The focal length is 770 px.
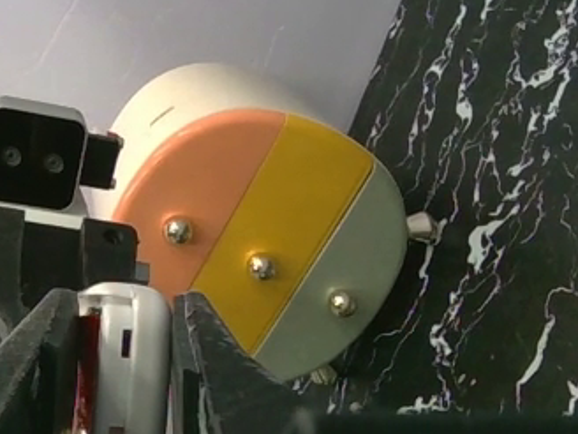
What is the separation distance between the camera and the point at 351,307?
630mm

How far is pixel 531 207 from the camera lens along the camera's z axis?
0.584m

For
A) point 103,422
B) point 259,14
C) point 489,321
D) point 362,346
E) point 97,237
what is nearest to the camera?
point 103,422

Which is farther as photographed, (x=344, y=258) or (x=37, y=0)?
(x=37, y=0)

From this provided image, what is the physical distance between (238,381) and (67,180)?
23.8 cm

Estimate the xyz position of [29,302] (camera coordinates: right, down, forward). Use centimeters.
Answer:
(-9.5, 3.1, 26.9)

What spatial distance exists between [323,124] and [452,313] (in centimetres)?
17.4

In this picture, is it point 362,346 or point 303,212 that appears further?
point 362,346

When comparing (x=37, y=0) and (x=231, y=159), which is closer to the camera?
(x=231, y=159)

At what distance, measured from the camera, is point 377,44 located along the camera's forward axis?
34.59 inches

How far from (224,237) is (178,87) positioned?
0.142m

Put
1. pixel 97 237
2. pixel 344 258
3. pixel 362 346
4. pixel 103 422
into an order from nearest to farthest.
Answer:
pixel 103 422
pixel 97 237
pixel 344 258
pixel 362 346

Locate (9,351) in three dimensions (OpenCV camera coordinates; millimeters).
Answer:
(-39, 19, 102)

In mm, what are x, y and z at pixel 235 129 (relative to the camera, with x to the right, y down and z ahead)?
(-40, -63, 553)

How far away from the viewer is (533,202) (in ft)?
1.916

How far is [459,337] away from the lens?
59.0cm

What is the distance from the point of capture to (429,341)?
615 millimetres

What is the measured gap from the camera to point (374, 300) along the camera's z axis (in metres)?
0.641

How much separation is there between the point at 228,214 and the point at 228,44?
28.7cm

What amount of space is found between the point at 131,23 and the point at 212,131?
26.2 centimetres

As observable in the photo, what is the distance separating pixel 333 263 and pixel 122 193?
0.577 feet

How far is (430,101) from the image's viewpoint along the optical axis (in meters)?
0.740

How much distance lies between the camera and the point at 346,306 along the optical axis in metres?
0.627
